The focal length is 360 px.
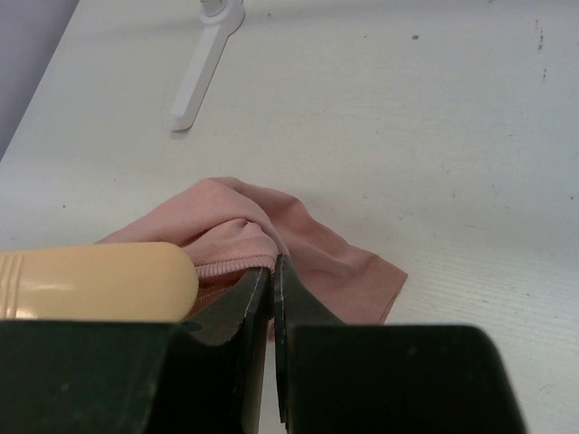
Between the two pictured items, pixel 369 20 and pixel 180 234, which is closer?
pixel 180 234

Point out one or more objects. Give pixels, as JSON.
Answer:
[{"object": "t-shirt", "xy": [298, 231]}, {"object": "hanger", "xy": [99, 280]}]

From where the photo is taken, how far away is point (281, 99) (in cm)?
41.7

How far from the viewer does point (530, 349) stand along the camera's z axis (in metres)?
0.249

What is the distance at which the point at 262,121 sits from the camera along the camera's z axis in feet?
1.374

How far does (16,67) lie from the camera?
26.98 inches

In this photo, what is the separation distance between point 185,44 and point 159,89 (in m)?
0.079

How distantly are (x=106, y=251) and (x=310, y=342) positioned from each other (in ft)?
0.382

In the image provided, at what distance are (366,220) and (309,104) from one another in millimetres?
155

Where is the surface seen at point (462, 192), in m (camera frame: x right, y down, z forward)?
(0.148, -0.026, 0.301)

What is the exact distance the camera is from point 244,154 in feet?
1.365

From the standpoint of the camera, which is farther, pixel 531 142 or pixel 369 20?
pixel 369 20

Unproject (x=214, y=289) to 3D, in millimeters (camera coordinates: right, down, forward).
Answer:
(-31, 28, 147)

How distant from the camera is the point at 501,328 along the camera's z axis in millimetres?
260

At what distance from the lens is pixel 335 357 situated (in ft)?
0.105

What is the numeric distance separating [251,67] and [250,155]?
129 mm

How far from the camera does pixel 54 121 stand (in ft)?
2.052

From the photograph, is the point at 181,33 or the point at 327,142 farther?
the point at 181,33
